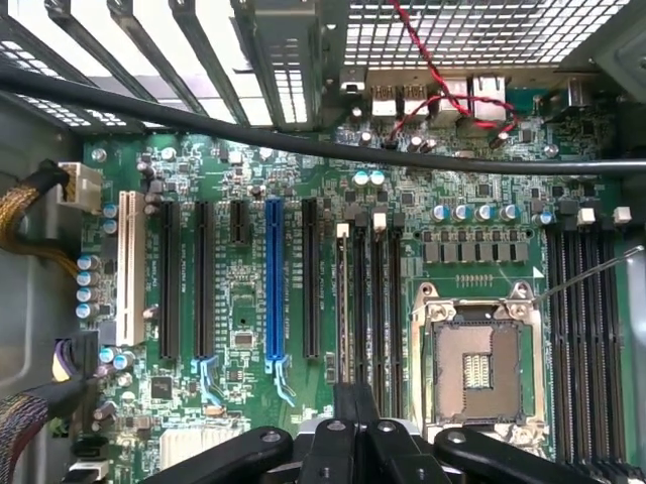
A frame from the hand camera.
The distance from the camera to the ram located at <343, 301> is 23.0 centimetres.
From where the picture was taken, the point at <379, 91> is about 22.1 centimetres away.
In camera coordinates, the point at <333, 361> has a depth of 22.9 centimetres.
